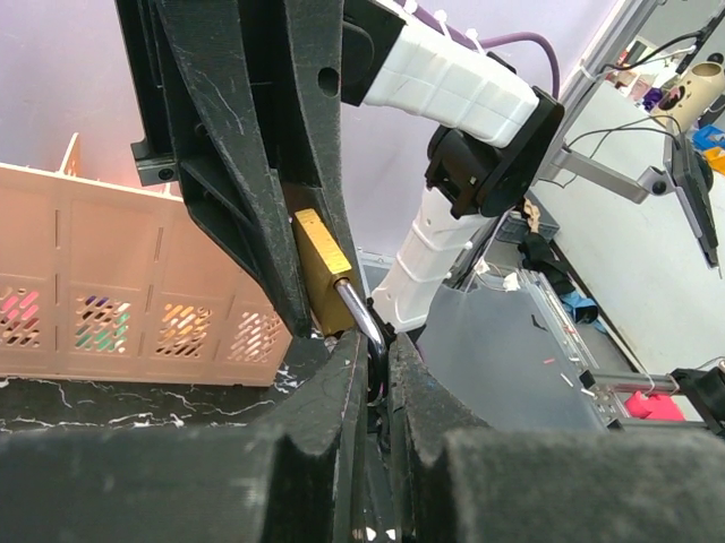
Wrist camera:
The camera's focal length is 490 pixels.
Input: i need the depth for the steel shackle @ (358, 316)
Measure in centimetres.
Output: 14.3 cm.
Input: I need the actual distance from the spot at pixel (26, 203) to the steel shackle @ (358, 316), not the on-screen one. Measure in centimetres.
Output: 38.3 cm.
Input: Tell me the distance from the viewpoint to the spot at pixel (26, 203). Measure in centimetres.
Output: 40.5 cm.
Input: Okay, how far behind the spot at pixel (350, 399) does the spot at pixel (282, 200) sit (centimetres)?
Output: 6.7 cm.
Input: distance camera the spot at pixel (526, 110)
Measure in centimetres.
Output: 40.7 cm.
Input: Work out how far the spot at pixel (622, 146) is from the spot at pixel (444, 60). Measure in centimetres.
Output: 283.1 cm.
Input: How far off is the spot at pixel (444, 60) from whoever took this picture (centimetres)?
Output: 33.1 cm.
